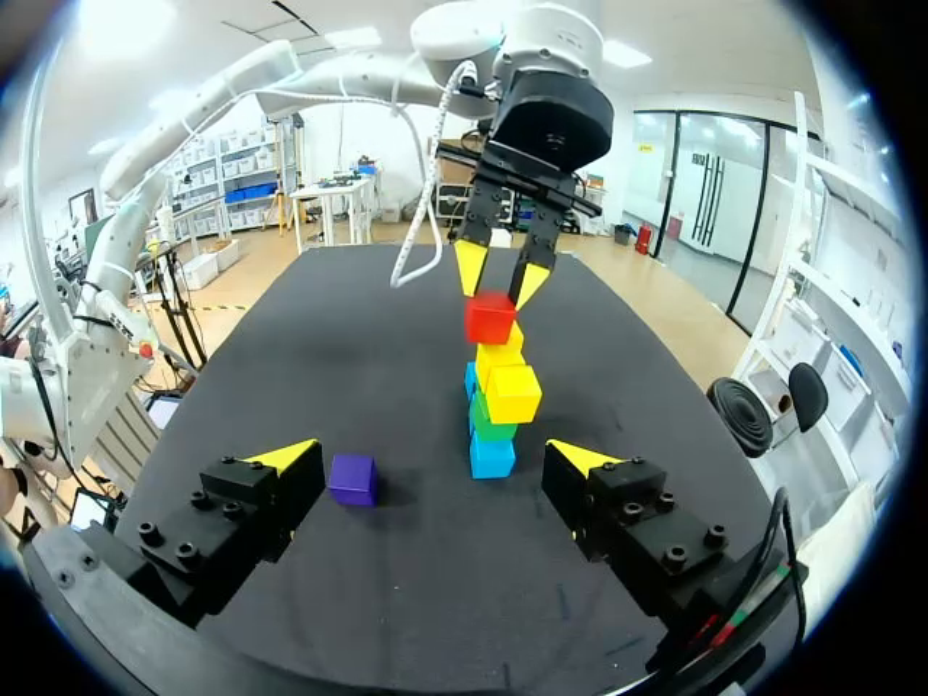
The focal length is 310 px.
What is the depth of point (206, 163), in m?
3.087
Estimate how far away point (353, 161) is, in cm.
355.7
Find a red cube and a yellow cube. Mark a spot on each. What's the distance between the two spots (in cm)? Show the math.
Red cube: at (490, 311), depth ≈ 21.0 cm
Yellow cube: at (514, 390), depth ≈ 19.4 cm
Offset in the image plane ≈ 5.5 cm
Depth offset = 21.0 - 19.4 = 1.6 cm
Straight-line distance = √(offset in the image plane² + depth offset²) = √(5.5² + 1.6²) = 5.7 cm
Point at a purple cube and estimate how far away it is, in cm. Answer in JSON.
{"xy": [353, 482], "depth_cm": 19.1}
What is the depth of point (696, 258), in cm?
289.5
